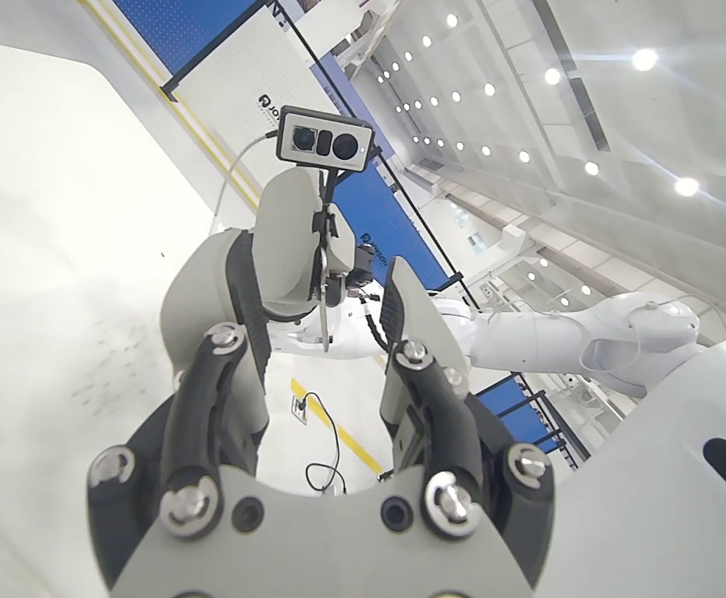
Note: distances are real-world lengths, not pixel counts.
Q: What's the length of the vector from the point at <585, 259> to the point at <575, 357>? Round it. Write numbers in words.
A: six hundred centimetres
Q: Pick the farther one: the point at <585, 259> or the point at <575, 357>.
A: the point at <585, 259>
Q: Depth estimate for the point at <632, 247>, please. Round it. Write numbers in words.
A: five hundred fifty-three centimetres
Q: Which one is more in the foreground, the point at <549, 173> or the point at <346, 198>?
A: the point at <346, 198>
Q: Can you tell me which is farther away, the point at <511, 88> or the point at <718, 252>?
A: the point at <511, 88>
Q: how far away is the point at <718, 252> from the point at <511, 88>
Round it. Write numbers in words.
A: three hundred sixty-five centimetres
